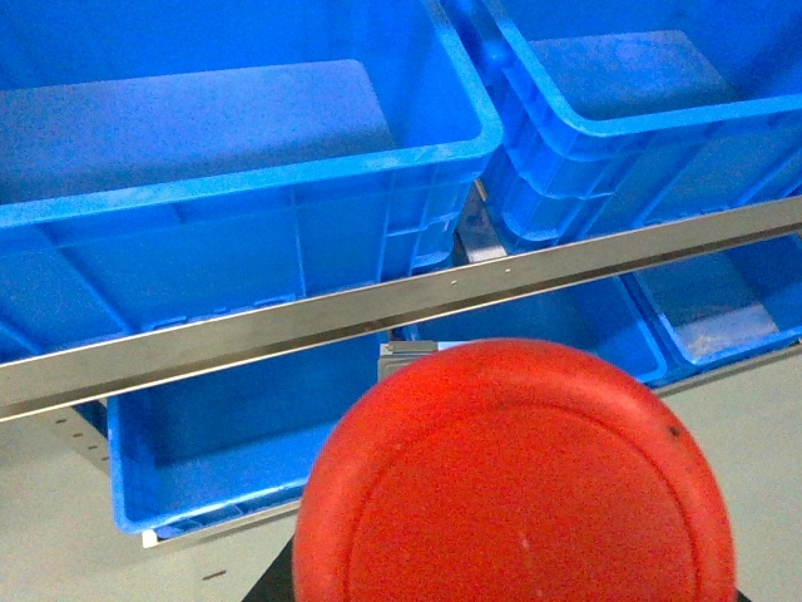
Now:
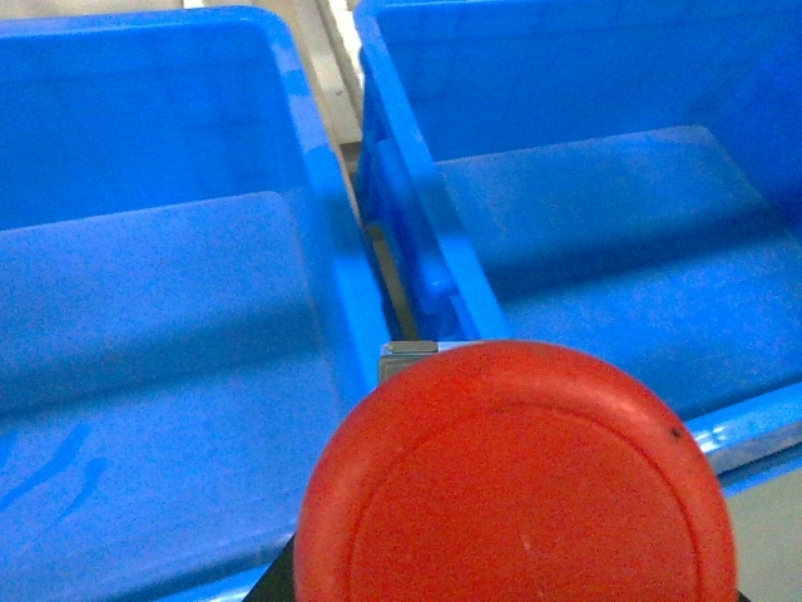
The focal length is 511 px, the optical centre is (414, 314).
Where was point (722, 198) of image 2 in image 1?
[694, 81]
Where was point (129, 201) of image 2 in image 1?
[252, 59]
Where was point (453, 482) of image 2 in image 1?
moved
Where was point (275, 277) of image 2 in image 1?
[360, 114]
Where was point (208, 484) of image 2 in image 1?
hidden
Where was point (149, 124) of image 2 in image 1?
out of view
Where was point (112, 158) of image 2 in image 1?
[249, 17]
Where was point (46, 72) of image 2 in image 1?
out of view
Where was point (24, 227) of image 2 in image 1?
[178, 76]
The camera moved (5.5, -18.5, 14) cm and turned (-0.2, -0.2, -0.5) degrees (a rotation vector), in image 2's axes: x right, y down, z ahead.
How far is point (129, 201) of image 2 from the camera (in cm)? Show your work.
Match in image 1: (252, 59)
Lens distortion: small
With the camera's turn undone = (252, 59) rotated by (0.2, 0.2, 0.5) degrees = (256, 56)
Parallax in y = 56 - 201 = -145 px
Pixels from centre = 56 - 314 = -258 px
Depth = (focal length * move down - pixels from centre * move ahead) / parallax = (511 * (-18.5) - (-258) * 14) / (-145) = (-9453.5 - (-3612)) / (-145) = -5841.5 / (-145) = 40.3 cm
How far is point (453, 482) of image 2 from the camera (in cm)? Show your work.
Match in image 1: it moved, so can't triangulate
Estimated depth: about 6.8 cm
